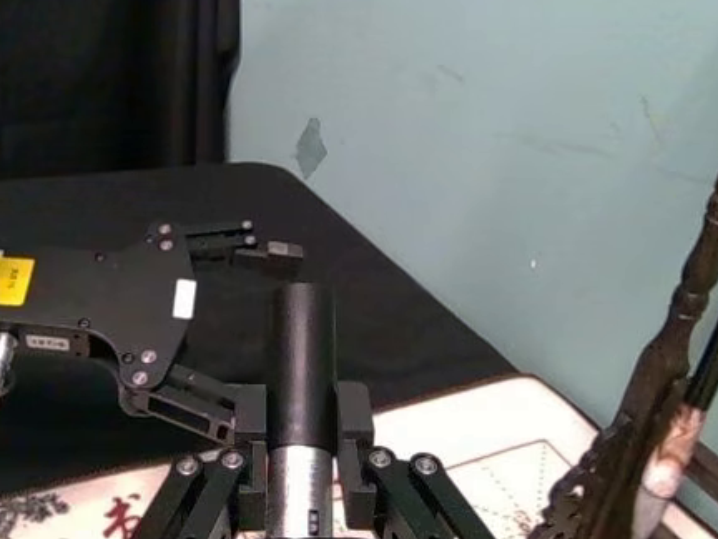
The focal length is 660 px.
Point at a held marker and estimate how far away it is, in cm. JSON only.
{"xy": [303, 350], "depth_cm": 16.6}
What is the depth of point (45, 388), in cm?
40.2
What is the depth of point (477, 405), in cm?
43.8
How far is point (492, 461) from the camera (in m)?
0.394
